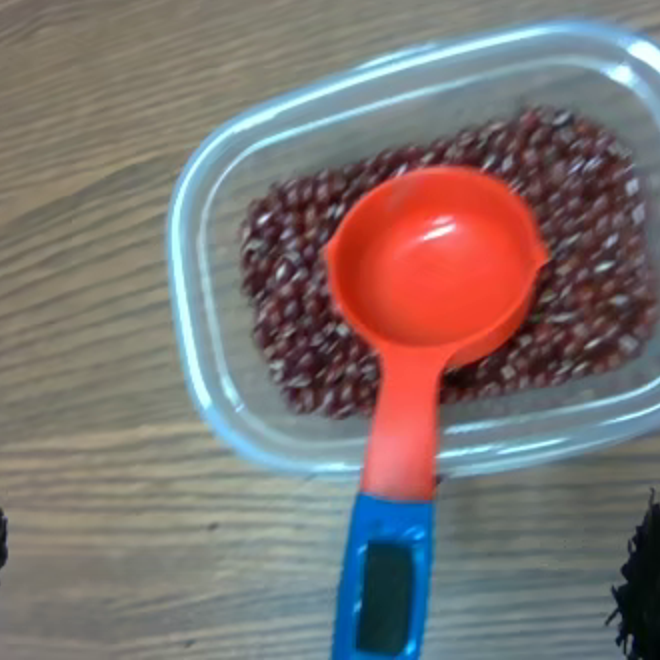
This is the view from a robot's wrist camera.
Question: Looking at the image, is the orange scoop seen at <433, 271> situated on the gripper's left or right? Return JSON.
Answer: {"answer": "right"}

